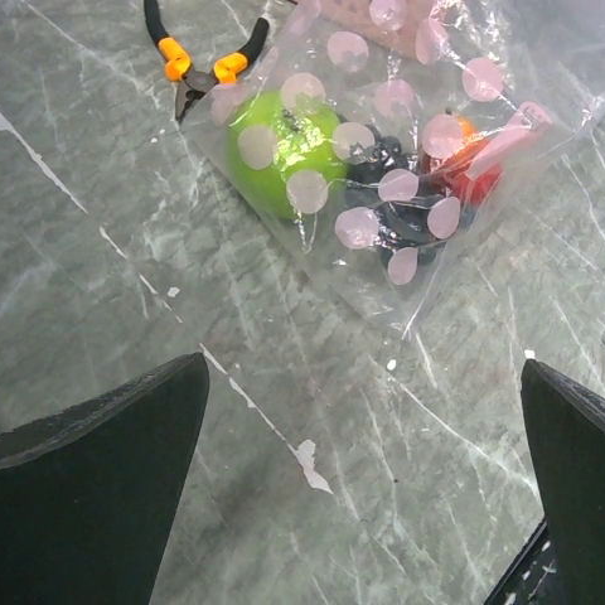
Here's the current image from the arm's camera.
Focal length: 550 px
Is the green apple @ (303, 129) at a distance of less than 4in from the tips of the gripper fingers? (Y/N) N
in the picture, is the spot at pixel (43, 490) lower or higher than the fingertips lower
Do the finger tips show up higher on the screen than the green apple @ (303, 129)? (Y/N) N
